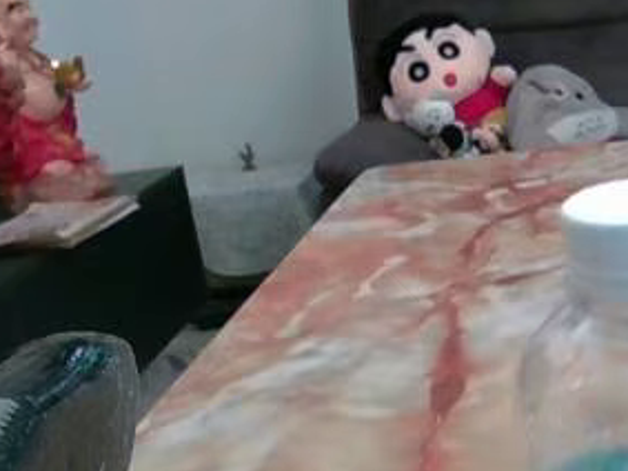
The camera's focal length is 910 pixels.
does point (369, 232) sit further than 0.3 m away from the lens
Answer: Yes
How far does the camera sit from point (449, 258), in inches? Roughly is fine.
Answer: Roughly 23 in
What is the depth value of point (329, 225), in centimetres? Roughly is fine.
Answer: Roughly 73 cm
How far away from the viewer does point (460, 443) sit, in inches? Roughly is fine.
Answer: Roughly 14 in
